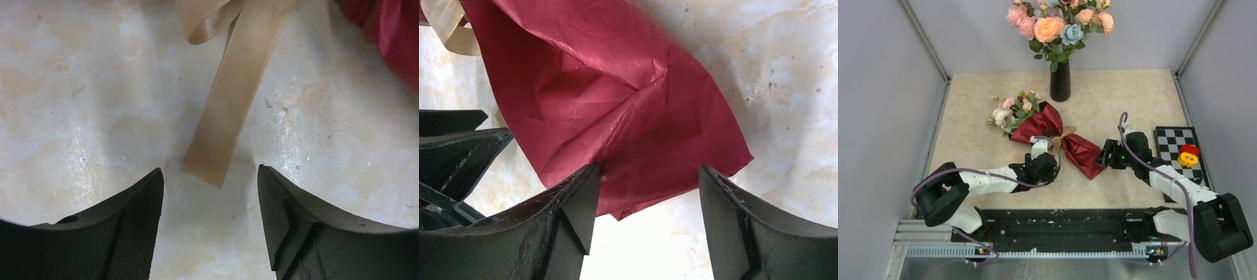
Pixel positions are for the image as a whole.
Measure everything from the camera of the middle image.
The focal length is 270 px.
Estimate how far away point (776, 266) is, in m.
0.057
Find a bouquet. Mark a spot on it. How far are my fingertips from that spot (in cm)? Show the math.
Where the fingertips would meet: at (647, 169), depth ~ 14.9 cm
Bouquet: at (608, 93), depth ~ 16.0 cm
Forward = object depth - fingertip depth = 16.0 - 14.9 = 1.1 cm
Right of the fingertips ~ -2.3 cm
Down from the fingertips ~ -4.4 cm
Distance = sqrt(forward**2 + right**2 + down**2) = sqrt(1.1**2 + (-2.3)**2 + (-4.4)**2) = 5.1 cm
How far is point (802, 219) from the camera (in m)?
0.077
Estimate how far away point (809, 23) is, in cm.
14.3
